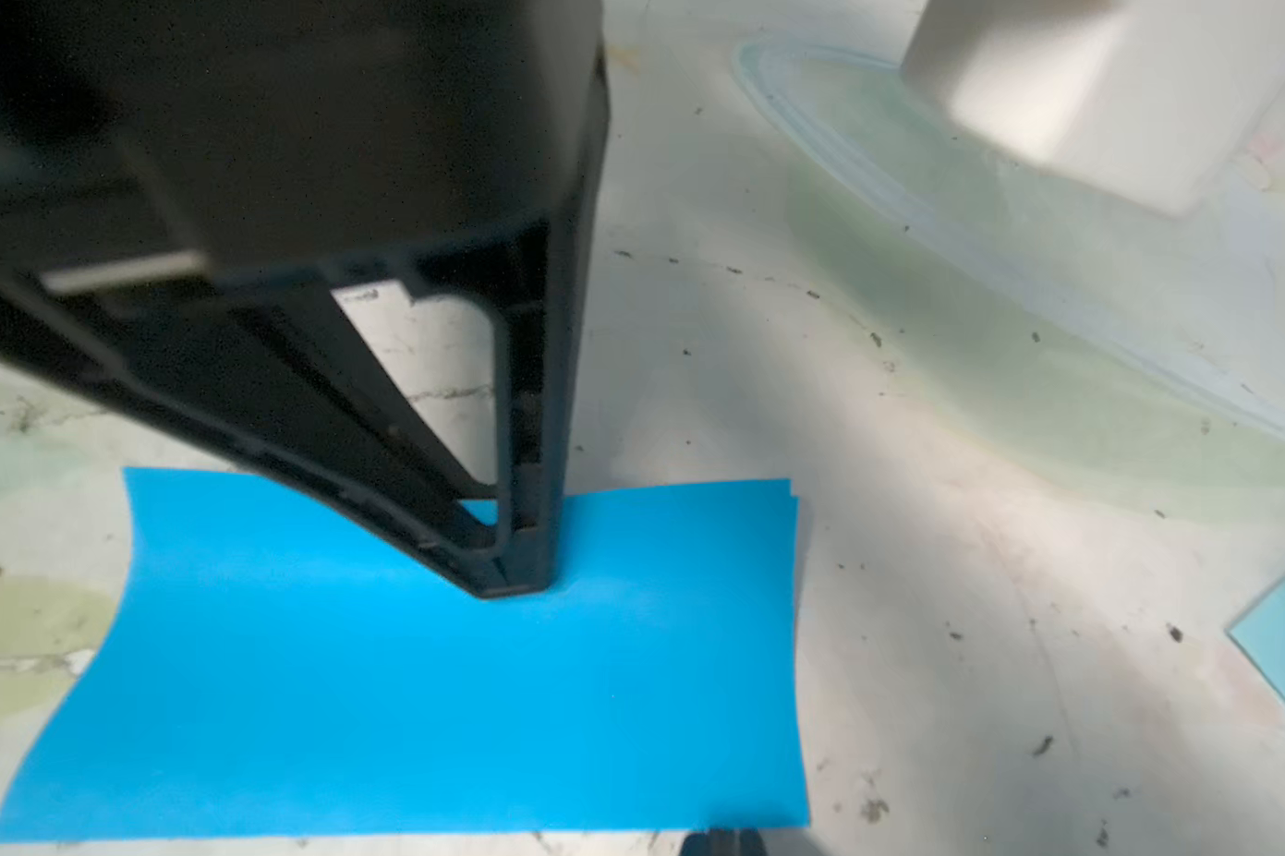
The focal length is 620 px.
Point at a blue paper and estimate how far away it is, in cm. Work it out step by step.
Position in the image: (301, 693)
Endpoints: (99, 655), (793, 641)
Size in the image = sqrt((793 - 99)**2 + (655 - 641)**2) = 694 px
Actual size ~ 12.0 cm
Depth = focal length * actual size / size in the image = 620 * 12.0 / 694 = 10.7 cm
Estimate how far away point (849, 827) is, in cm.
10.7
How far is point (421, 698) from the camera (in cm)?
10.7
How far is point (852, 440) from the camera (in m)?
0.149
